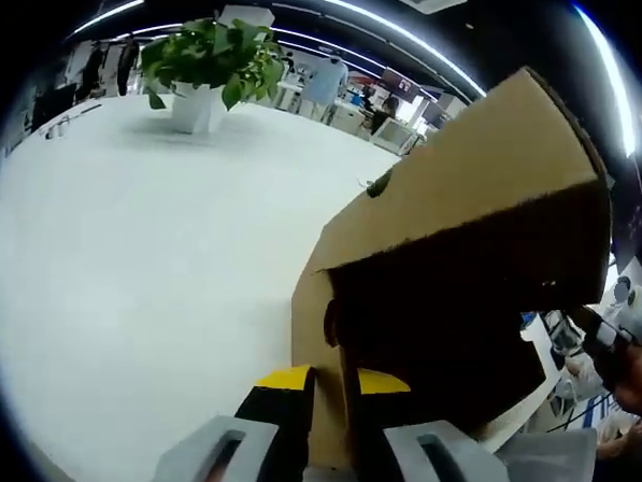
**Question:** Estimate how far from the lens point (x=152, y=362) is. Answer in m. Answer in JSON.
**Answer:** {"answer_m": 0.120}

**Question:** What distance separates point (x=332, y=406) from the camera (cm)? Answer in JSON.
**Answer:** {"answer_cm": 8.5}

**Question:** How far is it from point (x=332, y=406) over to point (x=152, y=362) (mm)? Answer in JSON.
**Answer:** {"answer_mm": 143}

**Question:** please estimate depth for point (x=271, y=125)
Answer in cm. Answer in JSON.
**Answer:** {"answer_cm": 65.8}

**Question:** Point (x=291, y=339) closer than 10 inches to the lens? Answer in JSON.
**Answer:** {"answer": true}

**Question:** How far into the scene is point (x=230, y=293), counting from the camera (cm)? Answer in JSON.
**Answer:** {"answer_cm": 19.8}

